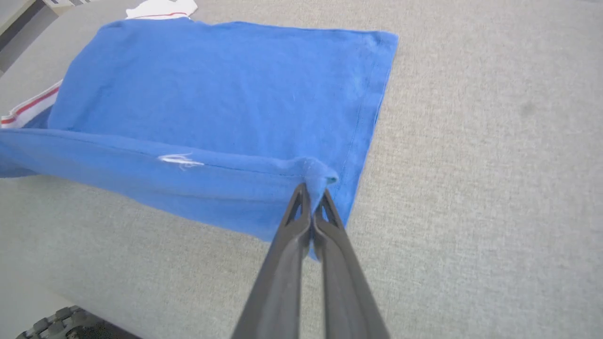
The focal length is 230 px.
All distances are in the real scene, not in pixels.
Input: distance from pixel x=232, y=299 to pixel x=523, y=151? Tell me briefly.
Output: Straight-line distance, pixel x=232, y=299 to pixel x=523, y=151: 28 cm.
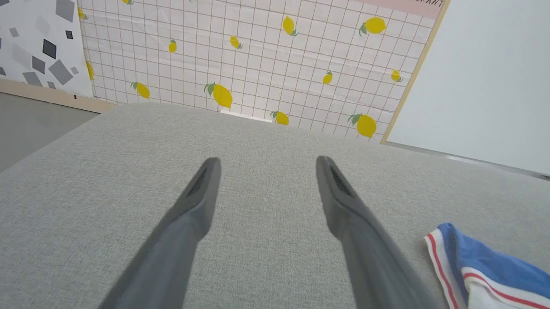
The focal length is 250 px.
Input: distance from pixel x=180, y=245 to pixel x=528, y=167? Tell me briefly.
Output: Straight-line distance, pixel x=180, y=245 to pixel x=528, y=167: 177 cm.
